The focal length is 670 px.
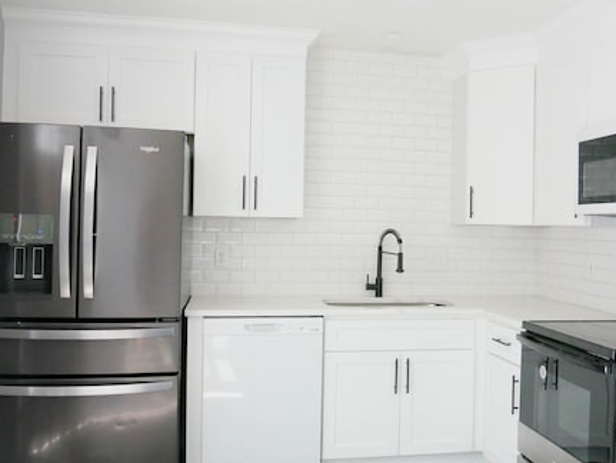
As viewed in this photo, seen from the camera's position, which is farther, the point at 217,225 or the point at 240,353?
the point at 217,225

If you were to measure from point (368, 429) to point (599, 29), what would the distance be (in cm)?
239

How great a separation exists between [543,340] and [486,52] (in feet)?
6.03

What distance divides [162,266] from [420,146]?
6.36 feet

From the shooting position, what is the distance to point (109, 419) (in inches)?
131

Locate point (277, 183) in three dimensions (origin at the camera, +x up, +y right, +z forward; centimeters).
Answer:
(28, -17, 393)

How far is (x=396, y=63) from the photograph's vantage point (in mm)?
4353

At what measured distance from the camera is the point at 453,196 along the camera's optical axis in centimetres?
435

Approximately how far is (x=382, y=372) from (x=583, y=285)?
131cm

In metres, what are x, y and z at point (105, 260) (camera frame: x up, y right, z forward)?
(-0.14, -0.97, 3.31)

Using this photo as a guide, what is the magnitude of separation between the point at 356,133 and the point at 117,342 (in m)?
1.97

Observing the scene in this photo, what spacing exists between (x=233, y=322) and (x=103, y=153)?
1068 millimetres

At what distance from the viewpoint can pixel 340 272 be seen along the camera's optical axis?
431 centimetres

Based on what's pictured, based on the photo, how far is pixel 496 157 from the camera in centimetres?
392

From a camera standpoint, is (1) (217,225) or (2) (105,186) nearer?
(2) (105,186)

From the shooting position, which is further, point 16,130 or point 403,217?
point 403,217

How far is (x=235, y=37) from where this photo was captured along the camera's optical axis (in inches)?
152

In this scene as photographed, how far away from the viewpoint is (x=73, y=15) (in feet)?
12.2

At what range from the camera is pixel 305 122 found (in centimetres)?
422

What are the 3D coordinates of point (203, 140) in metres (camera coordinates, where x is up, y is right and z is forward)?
(0.52, -0.59, 3.86)

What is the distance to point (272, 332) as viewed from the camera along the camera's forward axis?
3575mm
